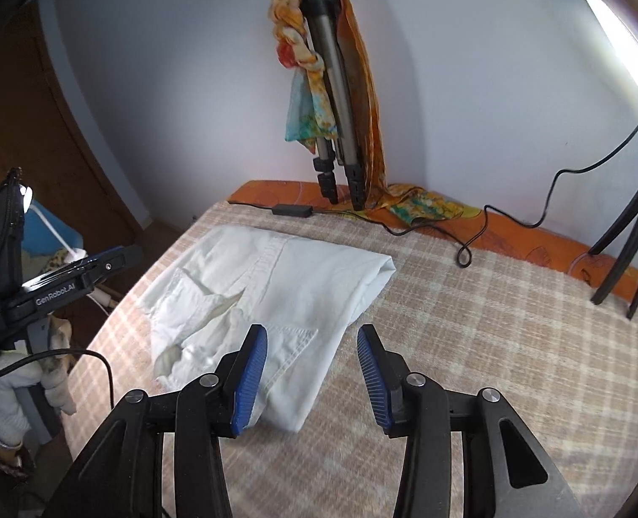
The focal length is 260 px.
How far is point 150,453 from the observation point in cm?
4.3

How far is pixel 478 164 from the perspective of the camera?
28.3cm

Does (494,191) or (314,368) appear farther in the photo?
(494,191)

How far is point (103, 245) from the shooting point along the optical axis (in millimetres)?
1095

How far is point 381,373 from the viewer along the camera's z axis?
0.077 metres

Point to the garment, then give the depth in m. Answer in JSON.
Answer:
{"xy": [309, 279], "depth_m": 0.285}

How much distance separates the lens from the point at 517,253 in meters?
0.236

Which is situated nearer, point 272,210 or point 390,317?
point 390,317

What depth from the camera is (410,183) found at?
36.7 centimetres

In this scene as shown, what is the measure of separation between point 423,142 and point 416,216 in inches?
4.20

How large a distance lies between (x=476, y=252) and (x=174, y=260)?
0.440 metres

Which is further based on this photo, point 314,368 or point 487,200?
point 487,200

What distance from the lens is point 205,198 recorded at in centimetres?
76.8

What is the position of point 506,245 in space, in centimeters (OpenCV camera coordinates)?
(21.9, -1.6, 24.7)

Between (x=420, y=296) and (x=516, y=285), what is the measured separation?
0.361 feet

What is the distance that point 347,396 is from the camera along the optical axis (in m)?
0.190

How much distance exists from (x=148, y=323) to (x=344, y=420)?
298mm

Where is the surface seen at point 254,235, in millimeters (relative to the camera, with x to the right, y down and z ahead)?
(-94, -34, 368)
